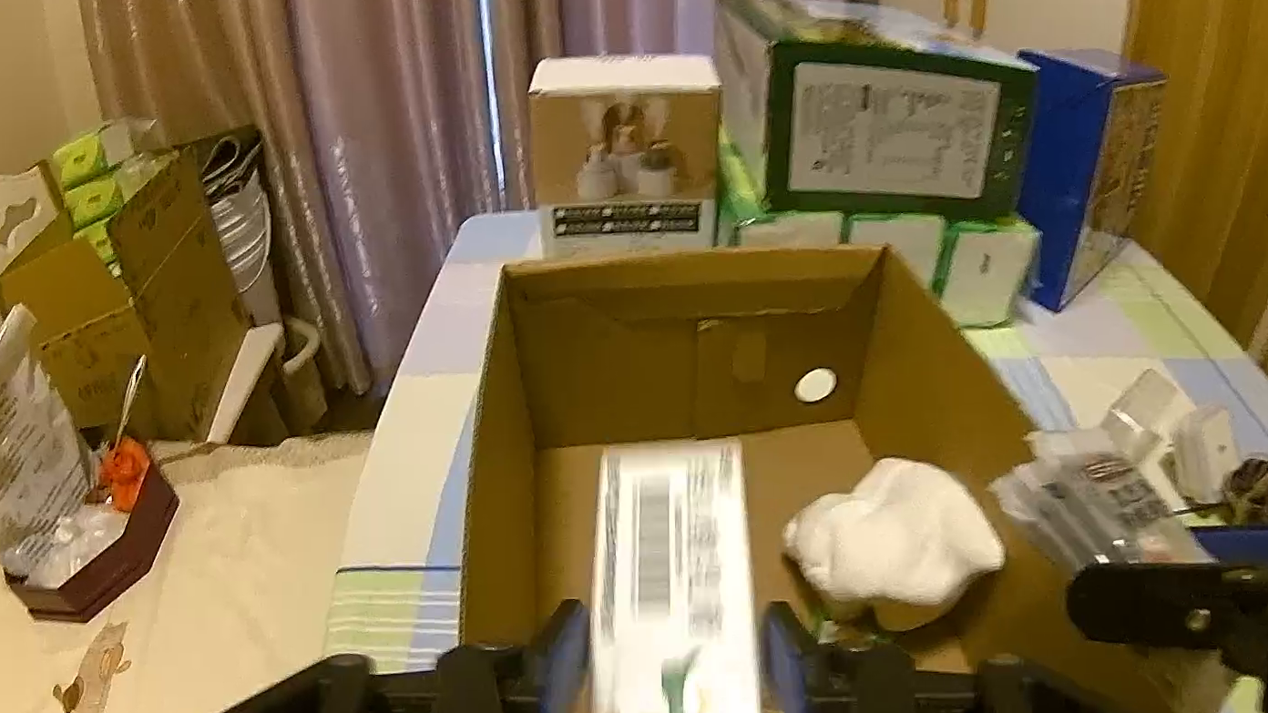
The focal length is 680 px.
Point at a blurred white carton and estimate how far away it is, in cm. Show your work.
Position in the image: (675, 602)
Opposite edges: (590, 621), (755, 621)
Size in the image = 755 − 590 = 165 px
Actual size ≈ 3.5 cm
Depth = focal length × actual size / size in the image = 680 × 3.5 / 165 = 14.4 cm
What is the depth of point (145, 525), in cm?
66.9
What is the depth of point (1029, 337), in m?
0.53
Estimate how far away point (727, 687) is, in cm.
13.2
